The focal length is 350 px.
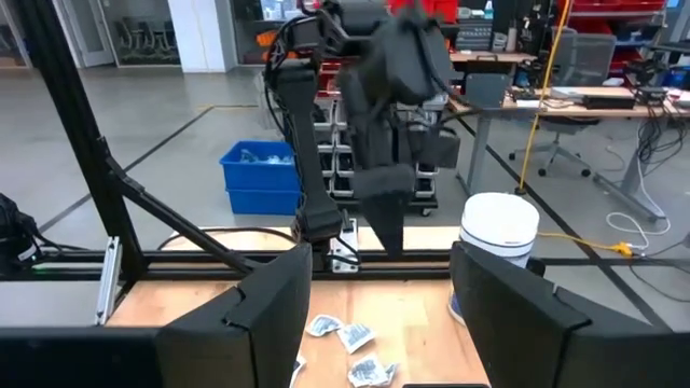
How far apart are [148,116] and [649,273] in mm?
5130

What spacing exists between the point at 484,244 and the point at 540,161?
357.1cm

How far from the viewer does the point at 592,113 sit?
2.21m

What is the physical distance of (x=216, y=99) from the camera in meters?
4.85

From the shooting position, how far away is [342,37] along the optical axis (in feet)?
1.16

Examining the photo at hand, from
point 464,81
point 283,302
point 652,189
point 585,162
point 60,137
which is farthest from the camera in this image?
point 60,137

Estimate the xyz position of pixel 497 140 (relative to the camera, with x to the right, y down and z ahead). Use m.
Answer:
(1.730, -0.632, 3.973)

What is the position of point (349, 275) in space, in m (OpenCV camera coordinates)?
(0.007, 0.161, 0.707)

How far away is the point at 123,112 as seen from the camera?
4526 millimetres

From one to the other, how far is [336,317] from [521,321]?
58.4 centimetres

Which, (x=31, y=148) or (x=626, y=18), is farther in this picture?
(x=626, y=18)

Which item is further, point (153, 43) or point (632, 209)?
point (153, 43)

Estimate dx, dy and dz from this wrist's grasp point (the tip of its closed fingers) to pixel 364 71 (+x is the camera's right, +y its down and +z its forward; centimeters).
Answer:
(0.8, -14.0, 23.2)

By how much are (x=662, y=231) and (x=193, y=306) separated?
309.8 cm

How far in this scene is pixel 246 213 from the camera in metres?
2.48

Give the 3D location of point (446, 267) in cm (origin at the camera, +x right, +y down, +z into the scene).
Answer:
(20.7, 14.8, 71.7)

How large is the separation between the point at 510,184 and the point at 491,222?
9.111 feet

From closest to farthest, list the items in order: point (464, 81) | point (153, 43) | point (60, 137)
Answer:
point (464, 81) → point (60, 137) → point (153, 43)

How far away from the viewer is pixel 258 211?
247.5cm

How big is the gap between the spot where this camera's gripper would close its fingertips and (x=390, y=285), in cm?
61.2

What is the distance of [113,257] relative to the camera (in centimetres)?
63.0

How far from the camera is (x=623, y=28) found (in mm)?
4483

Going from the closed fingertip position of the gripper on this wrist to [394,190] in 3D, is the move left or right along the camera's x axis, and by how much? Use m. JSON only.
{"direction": "right", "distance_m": 0.033}

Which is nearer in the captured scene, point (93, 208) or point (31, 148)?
point (93, 208)

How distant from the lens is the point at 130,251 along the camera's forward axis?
2.166 ft

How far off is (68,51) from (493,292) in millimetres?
652

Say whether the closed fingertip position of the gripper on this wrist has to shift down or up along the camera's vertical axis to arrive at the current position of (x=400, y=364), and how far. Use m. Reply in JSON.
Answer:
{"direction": "down", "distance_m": 0.241}
